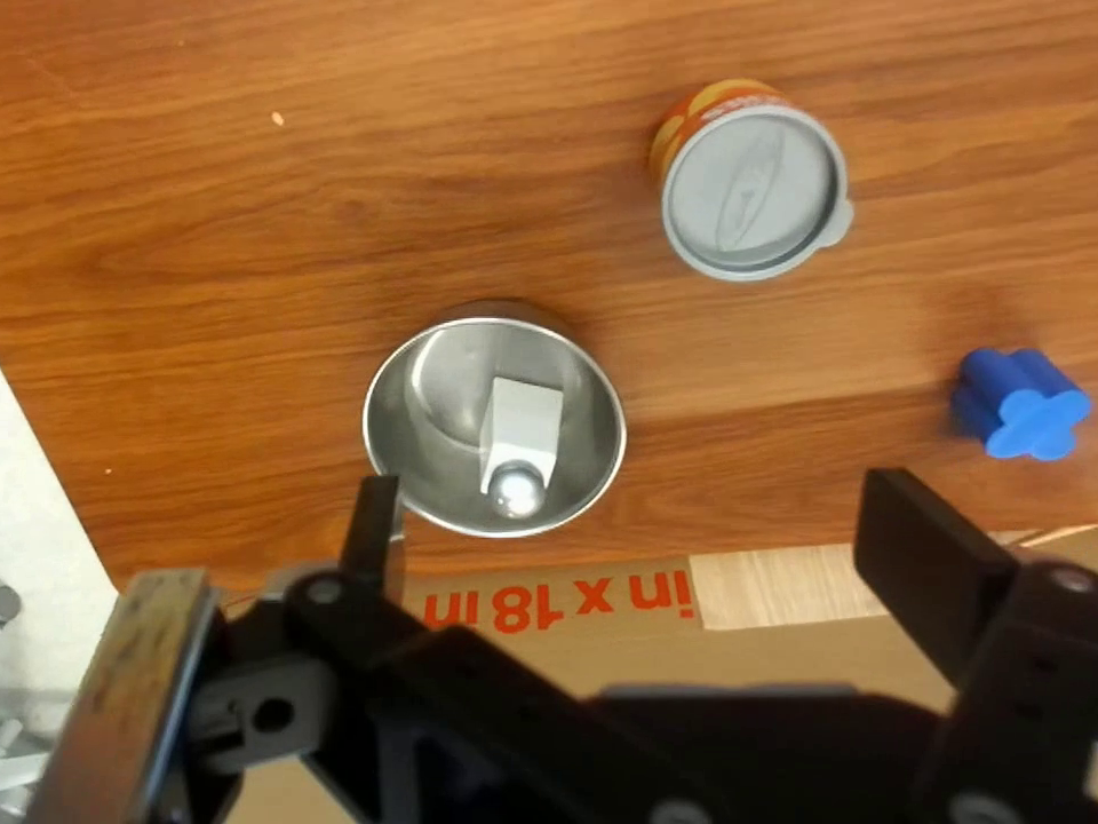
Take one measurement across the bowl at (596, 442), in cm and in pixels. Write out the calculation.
Actual size ≈ 10.6 cm
Edge pixels: (494, 317), (494, 537)
Size in pixels = 537 − 317 = 220 px
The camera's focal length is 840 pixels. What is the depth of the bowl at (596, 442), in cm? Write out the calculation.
Distance = focal length × actual size ÷ size in pixels = 840 × 10.6 ÷ 220 = 40.5 cm
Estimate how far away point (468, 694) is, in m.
0.09
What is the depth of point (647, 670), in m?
0.46
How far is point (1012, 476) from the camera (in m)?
0.42
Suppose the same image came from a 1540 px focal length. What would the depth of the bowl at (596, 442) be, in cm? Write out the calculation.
Distance = focal length × actual size ÷ size in pixels = 1540 × 10.6 ÷ 220 = 74.2 cm
